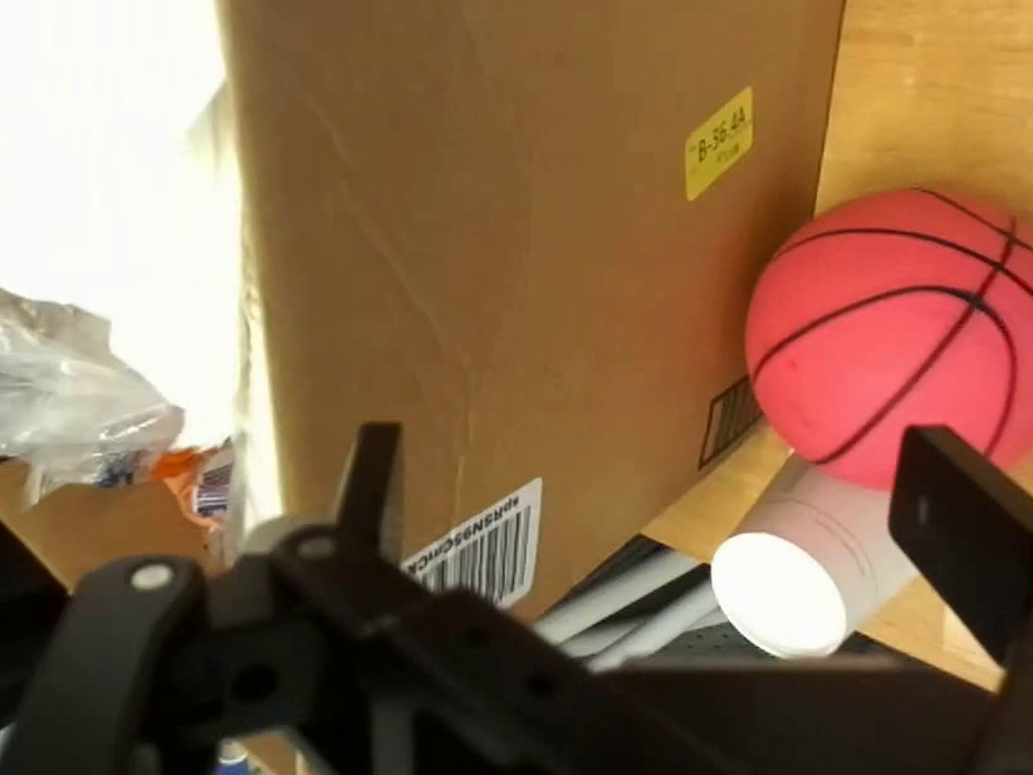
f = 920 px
The estimated length of the white cup is 8.5 cm.
Measured from the camera, the big brown box is 25.7 cm away.
The distance between the camera and the white cup comes out to 36.7 cm.
